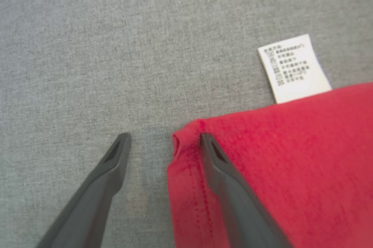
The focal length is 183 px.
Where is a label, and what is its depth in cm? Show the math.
Position in the image: (294, 67)
Endpoints: (284, 39), (304, 96)
Span in pixels = sqrt((304 - 284)^2 + (96 - 39)^2) = 60 px
Physical span: about 3.1 cm
Distance from the camera = focal length * physical span / span in pixels = 183 * 3.1 / 60 = 9.5 cm
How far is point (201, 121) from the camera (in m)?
0.095
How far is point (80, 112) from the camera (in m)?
0.107
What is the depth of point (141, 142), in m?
0.100
